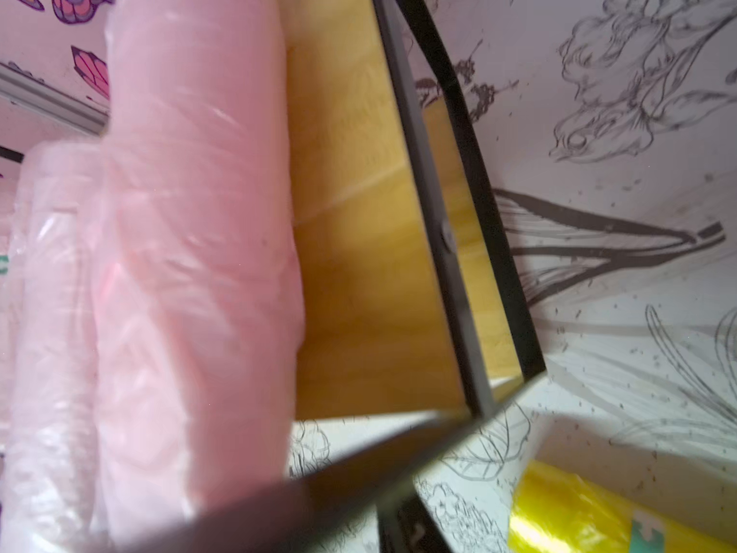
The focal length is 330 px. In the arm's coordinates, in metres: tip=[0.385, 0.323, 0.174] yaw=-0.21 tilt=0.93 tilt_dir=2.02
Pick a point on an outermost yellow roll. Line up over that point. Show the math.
Outermost yellow roll: pixel (569, 519)
Spot straight below the gripper: (481, 412)
Error right in the image ~ 0.045 m
Error up in the image ~ -0.035 m
Image right, in the arm's axes = (cos(yaw), sin(yaw)) = (cos(-0.21), sin(-0.21)) = (0.978, -0.208)
Image up, in the arm's axes = (-sin(yaw), cos(yaw)) = (0.208, 0.978)
Move = error right * image right + error up * image up = 0.045 * (0.978, -0.208) + (-0.035) * (0.208, 0.978) = (0.037, -0.044) m
New position = tip + move = (0.385, 0.323) + (0.037, -0.044) = (0.422, 0.279) m
Distance to move = sqrt(0.037**2 + (-0.044)**2) = 0.057 m
Lined up already (within 0.02 m)? 0.057 >= 0.02, so no
